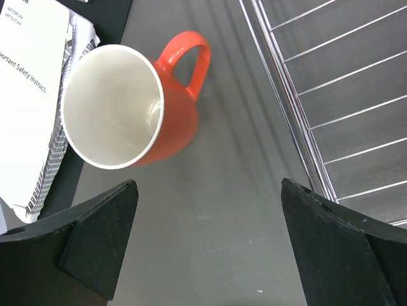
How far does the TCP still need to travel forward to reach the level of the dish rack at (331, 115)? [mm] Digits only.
85
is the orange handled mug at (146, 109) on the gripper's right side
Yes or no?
No
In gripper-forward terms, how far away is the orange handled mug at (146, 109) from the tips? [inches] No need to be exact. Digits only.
5
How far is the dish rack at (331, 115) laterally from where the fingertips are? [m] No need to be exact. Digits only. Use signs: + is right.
0.11
